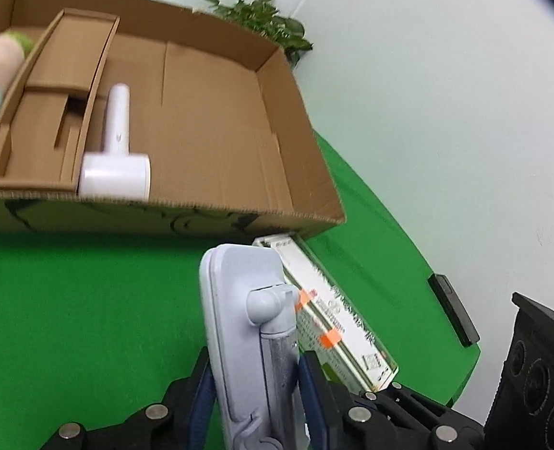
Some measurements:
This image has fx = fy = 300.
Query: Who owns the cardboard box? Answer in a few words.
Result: Can't tell from the photo.
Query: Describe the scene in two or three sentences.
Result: A black gripper is at the bottom of the view, with a white object between its fingers, over a green surface with a curved edge. An open cardboard box holding white items sits at the upper left, with green leaves behind it. A pale box with orange marks lies behind the white object, and a small black object is near the right edge of the green surface.
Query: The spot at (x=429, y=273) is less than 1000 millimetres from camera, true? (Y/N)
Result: Y
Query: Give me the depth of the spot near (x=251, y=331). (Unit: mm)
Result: about 108 millimetres
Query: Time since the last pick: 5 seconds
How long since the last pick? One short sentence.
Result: It has been 5 seconds since the last pick.
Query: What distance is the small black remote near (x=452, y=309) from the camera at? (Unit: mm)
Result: about 467 millimetres
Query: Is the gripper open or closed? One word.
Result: Open
